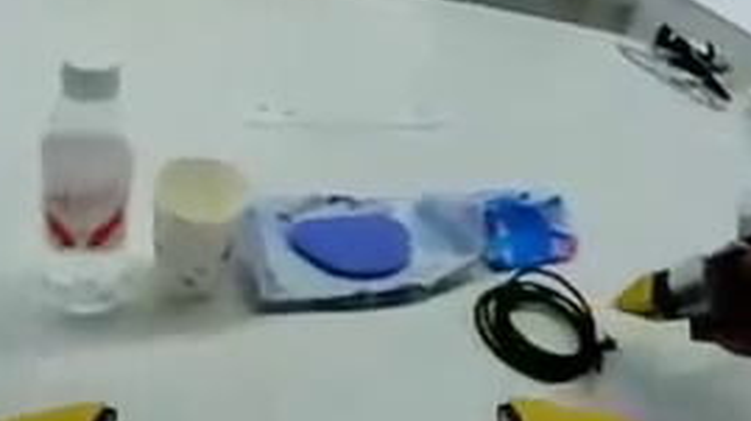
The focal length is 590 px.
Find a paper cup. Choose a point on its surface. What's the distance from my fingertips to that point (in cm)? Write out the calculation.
Where the fingertips would meet: pixel (295, 382), depth ≈ 12.4 cm
Paper cup: pixel (196, 204), depth ≈ 38.2 cm
Ahead = object depth − fingertip depth = 38.2 − 12.4 = 25.8 cm
Right of the fingertips ≈ -6.9 cm
Down from the fingertips ≈ -1.7 cm
Straight-line distance = √(ahead² + right² + down²) = √(25.8² + (-6.9)² + (-1.7)²) = 26.8 cm
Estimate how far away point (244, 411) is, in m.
0.34
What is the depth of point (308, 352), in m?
0.40
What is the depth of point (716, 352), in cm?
47.6
